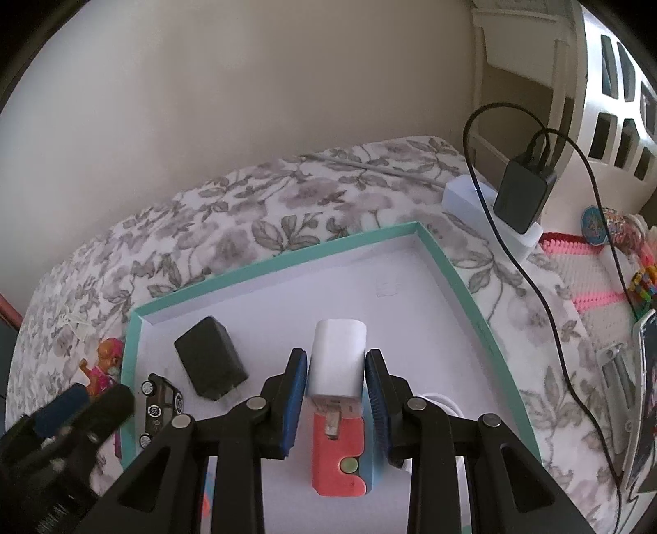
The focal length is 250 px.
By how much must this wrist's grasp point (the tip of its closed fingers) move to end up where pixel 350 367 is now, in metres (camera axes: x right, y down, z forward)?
(0.007, -0.001, -0.019)

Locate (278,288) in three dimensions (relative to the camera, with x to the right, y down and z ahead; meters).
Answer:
(-0.047, -0.001, 0.216)

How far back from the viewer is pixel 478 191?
0.173 m

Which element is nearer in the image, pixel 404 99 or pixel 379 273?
pixel 379 273

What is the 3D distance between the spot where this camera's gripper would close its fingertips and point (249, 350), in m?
0.090

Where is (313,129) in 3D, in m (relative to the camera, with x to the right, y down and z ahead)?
(-0.034, -0.280, 0.376)

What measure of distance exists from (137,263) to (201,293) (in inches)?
7.41

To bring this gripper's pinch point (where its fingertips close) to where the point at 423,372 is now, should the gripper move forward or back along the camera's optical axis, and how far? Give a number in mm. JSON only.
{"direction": "forward", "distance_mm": 31}

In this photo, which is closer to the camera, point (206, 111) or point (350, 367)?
point (350, 367)

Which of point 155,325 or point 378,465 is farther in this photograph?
point 155,325

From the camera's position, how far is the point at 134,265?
0.931 ft

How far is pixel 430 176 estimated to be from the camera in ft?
0.954

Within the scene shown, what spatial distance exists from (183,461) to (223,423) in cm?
2.0

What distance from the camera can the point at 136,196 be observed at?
0.389 meters

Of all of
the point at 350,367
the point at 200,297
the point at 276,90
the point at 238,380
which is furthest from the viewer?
the point at 276,90

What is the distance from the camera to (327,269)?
0.220 m

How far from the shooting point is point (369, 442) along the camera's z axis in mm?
125

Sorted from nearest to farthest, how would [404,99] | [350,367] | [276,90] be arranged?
[350,367], [276,90], [404,99]

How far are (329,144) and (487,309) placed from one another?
0.379 meters

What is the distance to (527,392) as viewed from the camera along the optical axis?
5.34 inches

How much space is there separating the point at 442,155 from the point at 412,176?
99mm

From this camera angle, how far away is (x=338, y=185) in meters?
0.297

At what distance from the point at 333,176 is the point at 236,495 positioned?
337mm

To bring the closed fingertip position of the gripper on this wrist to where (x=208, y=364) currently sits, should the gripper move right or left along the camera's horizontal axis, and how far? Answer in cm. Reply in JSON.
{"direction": "left", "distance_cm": 8.9}

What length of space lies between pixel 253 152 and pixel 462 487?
52.0 centimetres

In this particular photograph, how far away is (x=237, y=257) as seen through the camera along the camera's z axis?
251 millimetres

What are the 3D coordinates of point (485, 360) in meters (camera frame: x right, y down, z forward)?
(0.106, 0.049, 0.148)
